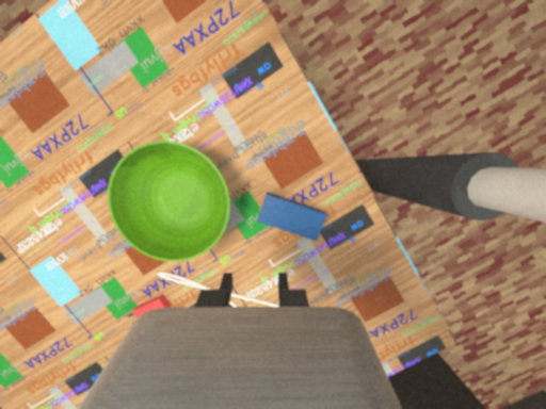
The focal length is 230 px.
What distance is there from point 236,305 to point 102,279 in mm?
207

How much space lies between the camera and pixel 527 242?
1.125 meters

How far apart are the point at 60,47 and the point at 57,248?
0.276 m

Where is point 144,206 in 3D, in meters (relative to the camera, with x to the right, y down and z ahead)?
(-0.175, 0.002, 0.310)

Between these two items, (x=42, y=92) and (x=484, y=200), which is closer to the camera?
(x=484, y=200)

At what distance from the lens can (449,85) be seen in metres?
1.005

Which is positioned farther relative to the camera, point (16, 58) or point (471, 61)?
point (471, 61)

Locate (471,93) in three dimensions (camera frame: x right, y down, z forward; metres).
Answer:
(0.885, -0.496, 1.009)

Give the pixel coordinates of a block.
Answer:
[291,216]

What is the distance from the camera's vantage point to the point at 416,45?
38.53 inches

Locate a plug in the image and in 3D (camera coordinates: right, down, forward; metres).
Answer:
(149, 305), at (-0.182, 0.149, 0.335)

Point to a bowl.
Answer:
(169,200)

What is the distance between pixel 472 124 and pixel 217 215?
1281mm

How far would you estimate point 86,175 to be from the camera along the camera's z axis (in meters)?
0.318

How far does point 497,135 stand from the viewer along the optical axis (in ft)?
3.408

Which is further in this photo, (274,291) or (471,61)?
(471,61)

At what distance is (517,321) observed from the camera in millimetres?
1201

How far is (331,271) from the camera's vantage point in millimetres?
338

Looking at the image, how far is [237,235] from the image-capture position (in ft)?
1.085

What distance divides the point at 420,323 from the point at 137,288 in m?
0.441
